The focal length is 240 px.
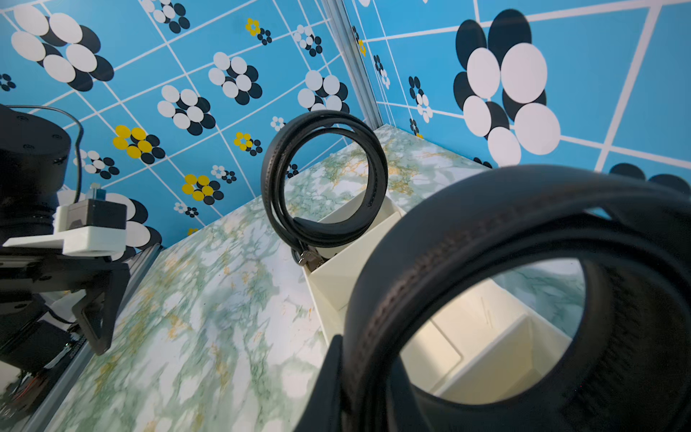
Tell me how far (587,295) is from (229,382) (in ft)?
1.050

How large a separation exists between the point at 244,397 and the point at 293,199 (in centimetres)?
36.7

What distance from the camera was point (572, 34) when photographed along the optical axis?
206mm

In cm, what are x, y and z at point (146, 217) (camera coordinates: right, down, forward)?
(-59.6, 1.5, 67.6)

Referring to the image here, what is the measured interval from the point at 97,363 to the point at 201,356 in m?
0.221

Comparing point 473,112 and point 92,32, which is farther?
point 92,32

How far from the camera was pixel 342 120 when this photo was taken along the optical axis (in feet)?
0.765

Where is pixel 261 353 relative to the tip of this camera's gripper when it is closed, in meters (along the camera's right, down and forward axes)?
(-0.111, 0.100, 0.179)

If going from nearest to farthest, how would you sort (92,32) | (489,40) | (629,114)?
(629,114)
(489,40)
(92,32)

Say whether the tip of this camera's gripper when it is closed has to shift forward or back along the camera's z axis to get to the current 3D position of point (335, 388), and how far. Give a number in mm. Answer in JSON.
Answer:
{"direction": "back", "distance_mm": 26}

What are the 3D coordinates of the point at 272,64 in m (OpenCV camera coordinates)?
(-0.222, -0.355, 0.624)

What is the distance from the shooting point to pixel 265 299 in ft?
1.118

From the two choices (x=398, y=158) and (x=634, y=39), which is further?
(x=398, y=158)

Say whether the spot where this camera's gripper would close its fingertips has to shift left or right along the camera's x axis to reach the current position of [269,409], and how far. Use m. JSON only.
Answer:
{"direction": "left", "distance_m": 0.084}

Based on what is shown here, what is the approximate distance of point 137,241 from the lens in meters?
0.695

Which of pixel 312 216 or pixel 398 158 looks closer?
pixel 312 216

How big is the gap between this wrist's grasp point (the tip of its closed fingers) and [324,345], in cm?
17.8

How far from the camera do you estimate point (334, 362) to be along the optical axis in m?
0.076

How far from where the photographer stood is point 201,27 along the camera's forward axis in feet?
1.810

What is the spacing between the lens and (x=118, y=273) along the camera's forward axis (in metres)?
0.299

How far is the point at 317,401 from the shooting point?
64 mm

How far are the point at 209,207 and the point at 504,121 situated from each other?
29.88 inches

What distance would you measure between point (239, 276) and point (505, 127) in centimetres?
45.0

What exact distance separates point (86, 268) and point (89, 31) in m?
0.533

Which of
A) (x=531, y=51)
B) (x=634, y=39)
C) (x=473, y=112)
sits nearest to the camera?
(x=634, y=39)

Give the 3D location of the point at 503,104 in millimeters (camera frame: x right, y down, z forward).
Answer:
(181, -124, 302)

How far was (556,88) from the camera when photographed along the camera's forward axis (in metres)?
0.237
